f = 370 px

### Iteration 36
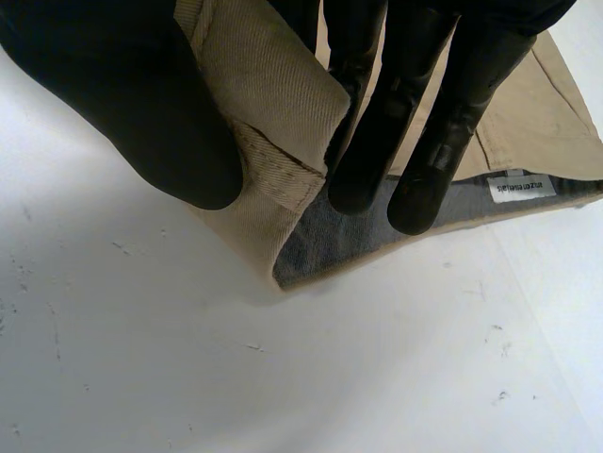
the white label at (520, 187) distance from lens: 9.9 inches

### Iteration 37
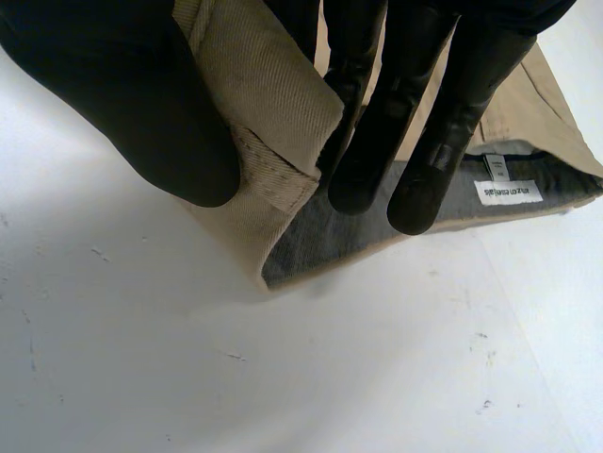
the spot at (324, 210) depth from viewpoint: 7.0 inches
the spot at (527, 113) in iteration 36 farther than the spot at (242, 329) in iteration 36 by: 4.7 inches
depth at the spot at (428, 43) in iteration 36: 4.5 inches

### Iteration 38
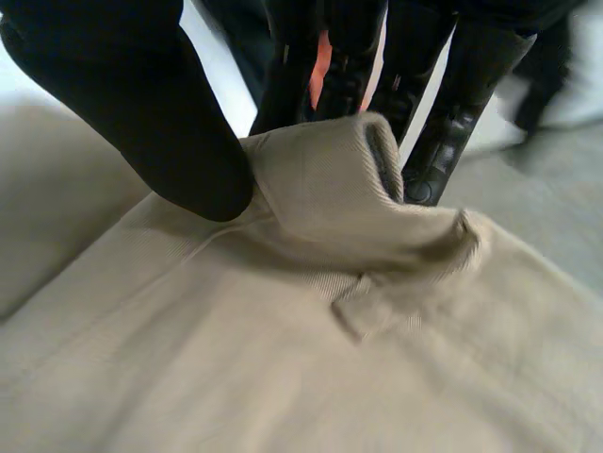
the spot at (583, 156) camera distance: 27.9 inches
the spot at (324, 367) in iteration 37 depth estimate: 6.1 inches
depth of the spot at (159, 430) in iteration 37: 4.8 inches
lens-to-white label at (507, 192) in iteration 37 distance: 9.8 inches
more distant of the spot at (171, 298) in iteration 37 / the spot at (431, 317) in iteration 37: The spot at (431, 317) in iteration 37
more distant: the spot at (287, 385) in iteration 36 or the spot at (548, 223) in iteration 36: The spot at (548, 223) in iteration 36
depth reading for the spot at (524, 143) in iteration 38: 31.2 inches
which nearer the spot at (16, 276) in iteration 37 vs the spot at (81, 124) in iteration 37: The spot at (16, 276) in iteration 37
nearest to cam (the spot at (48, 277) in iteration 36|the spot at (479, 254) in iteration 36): The spot at (48, 277) in iteration 36
